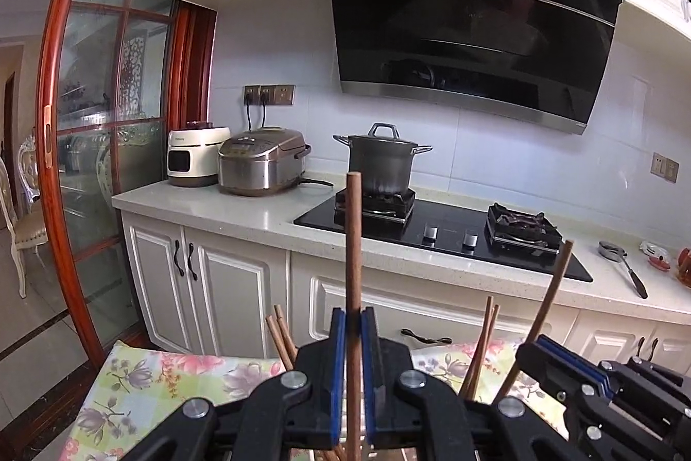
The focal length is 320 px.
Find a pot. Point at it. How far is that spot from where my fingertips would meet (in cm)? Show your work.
Where the fingertips would meet: pixel (352, 322), depth ~ 13.1 cm
Pot: pixel (381, 160), depth ~ 86.1 cm
Forward = object depth - fingertip depth = 86.1 - 13.1 = 73.0 cm
Right of the fingertips ~ 7.9 cm
Down from the fingertips ~ -25.5 cm
Straight-line distance = sqrt(forward**2 + right**2 + down**2) = sqrt(73.0**2 + 7.9**2 + (-25.5)**2) = 77.7 cm
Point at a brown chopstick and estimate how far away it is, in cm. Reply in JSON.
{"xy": [510, 378], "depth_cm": 17.8}
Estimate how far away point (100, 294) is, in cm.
108.9
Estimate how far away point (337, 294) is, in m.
0.794
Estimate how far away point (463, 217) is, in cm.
99.9
